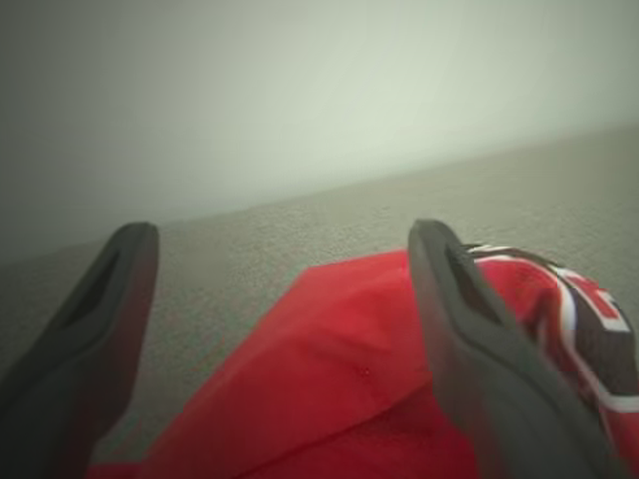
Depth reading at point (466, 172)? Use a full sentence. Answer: From the viewpoint of this photo, point (466, 172) is 0.462 m away.
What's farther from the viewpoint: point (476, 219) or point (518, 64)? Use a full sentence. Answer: Looking at point (476, 219) and point (518, 64), the one further back is point (518, 64).
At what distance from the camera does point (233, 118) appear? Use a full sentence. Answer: Seen from the camera, point (233, 118) lies at a depth of 0.429 m.
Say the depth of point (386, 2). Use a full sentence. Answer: Relative to the camera, point (386, 2) sits at a depth of 0.433 m.
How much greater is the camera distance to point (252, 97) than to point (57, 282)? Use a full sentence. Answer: The offset in depth of point (252, 97) relative to point (57, 282) is 0.139 m.
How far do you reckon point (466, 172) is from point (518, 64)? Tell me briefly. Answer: The Euclidean distance from point (466, 172) to point (518, 64) measures 0.134 m.
